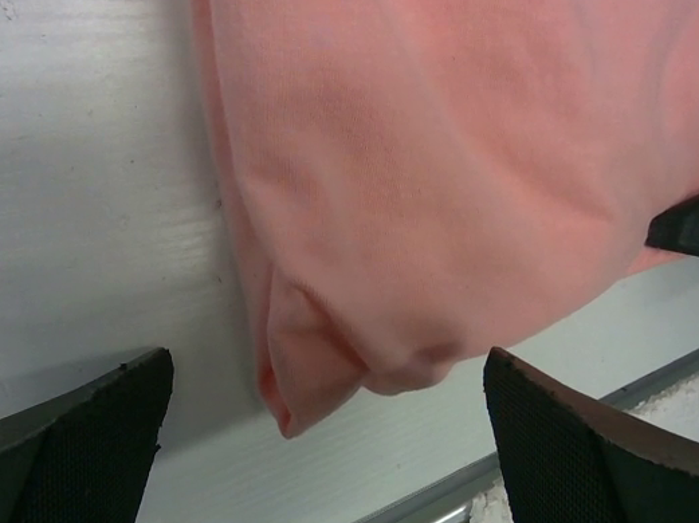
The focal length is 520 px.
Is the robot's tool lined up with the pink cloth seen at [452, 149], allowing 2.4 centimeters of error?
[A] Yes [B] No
[B] No
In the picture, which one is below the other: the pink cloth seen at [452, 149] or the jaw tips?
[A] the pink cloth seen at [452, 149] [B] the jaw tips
[B] the jaw tips
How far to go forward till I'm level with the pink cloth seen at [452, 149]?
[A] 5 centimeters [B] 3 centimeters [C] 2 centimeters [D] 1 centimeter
[A] 5 centimeters
